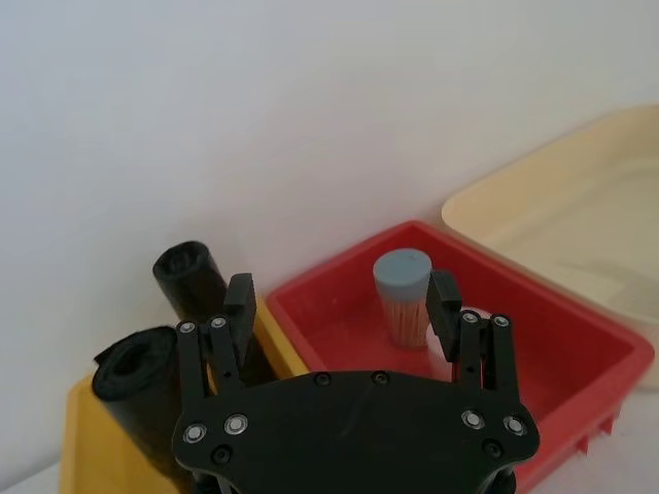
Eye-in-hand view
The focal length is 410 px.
In this picture, how far from the camera is the spot at (443, 468), in mm? No need to be exact. 94
Quick one: depth of the spot at (351, 212), in mm? No need to be exact. 406
Guess how far the spot at (212, 247) is from the lens. (Unit: mm) No need to be exact. 361
Give me the range from the camera to the spot at (407, 280). (Unit: mm) No need to be exact. 334
Has the spot at (221, 201) got more than 500 mm of space between it and the camera? True or false? False.
How far from the camera would you say the spot at (402, 137) is, in mm? No need to be exact. 404
